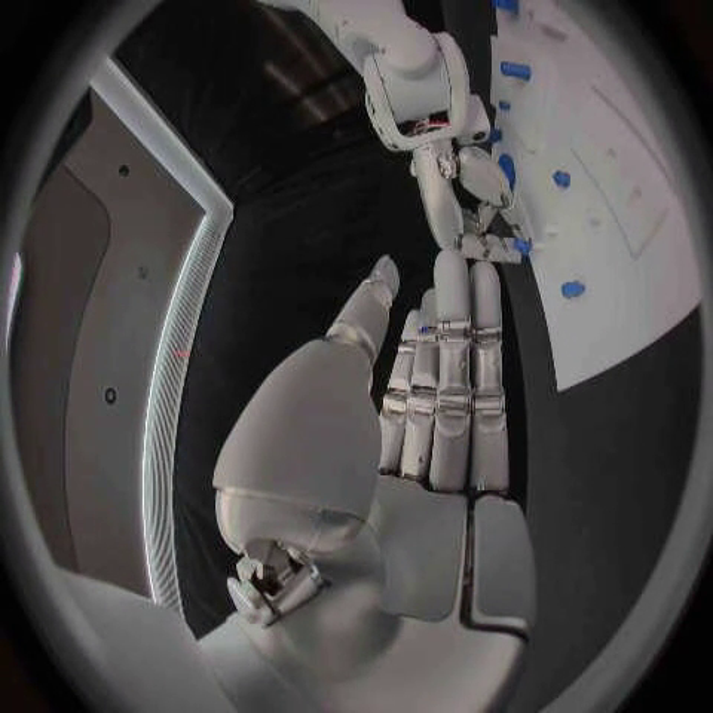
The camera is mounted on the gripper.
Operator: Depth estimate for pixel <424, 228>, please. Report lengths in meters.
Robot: It's about 0.664 m away.
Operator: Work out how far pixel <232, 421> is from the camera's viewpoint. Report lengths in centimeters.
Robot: 76.5 cm from the camera.
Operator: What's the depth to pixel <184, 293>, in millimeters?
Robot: That's 1017 mm.
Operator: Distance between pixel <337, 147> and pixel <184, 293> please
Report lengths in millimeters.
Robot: roughly 1228 mm
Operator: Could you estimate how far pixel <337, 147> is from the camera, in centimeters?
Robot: About 97.0 cm from the camera.
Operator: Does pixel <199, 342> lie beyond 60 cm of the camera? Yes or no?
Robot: yes
